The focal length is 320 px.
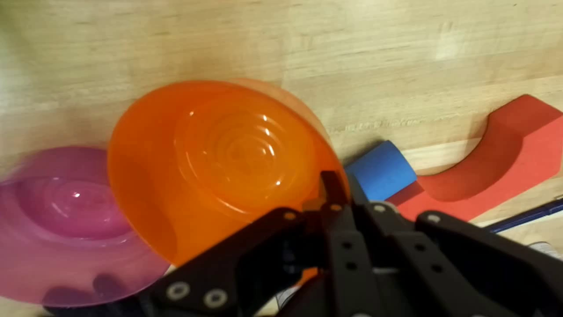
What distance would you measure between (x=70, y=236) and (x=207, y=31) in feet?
0.613

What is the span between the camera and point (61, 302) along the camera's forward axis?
23.3cm

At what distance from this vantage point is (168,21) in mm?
173

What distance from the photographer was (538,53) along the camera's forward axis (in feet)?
0.805

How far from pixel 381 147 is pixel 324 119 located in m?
0.052

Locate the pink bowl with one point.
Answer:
(75, 220)

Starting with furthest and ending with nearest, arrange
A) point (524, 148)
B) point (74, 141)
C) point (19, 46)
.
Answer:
point (524, 148) → point (74, 141) → point (19, 46)

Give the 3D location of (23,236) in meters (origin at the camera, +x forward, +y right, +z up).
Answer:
(0.230, -0.184, -0.056)

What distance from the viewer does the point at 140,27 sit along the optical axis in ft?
0.565

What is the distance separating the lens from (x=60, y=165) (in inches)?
7.41

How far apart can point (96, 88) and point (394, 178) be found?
0.204 m

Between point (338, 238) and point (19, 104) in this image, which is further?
point (19, 104)

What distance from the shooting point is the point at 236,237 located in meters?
0.106

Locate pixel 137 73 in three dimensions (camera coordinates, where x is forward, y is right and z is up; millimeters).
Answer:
(185, -83, 49)

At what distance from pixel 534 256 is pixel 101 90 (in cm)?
21.3

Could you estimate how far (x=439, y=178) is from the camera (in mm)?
292

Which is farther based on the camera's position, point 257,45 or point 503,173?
point 503,173

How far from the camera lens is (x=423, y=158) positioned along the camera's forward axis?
0.287m

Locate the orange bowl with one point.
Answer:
(237,150)
